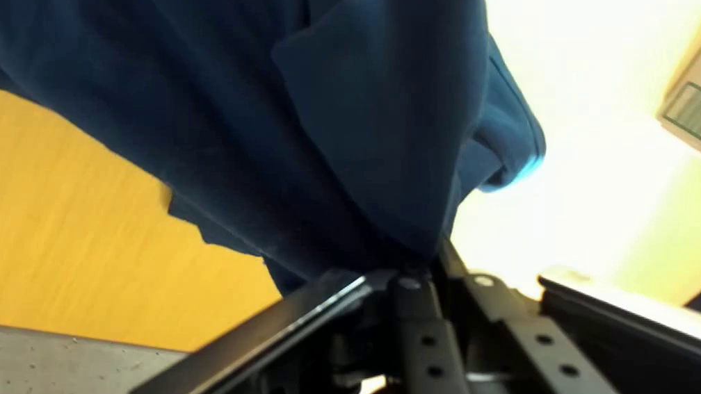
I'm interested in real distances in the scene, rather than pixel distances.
spatial distance the spot at [359, 172] to the spot at [60, 331]	40.9 centimeters.
the spot at [513, 24] observed depth	39.7 centimeters.
range to the spot at [12, 330]	42.1 centimeters.
the spot at [359, 172] depth value	14.9 centimeters.
depth excess of the spot at [150, 255] over the spot at [568, 315]	30.2 centimeters.
